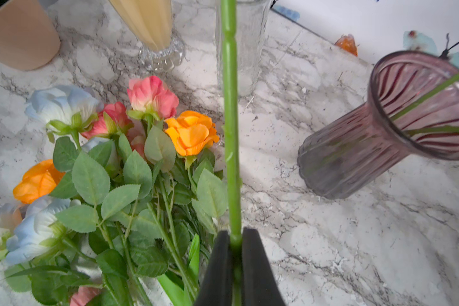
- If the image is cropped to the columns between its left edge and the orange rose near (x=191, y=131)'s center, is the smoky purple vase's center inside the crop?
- no
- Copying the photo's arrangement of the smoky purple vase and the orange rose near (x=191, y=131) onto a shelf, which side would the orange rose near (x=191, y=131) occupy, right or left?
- left
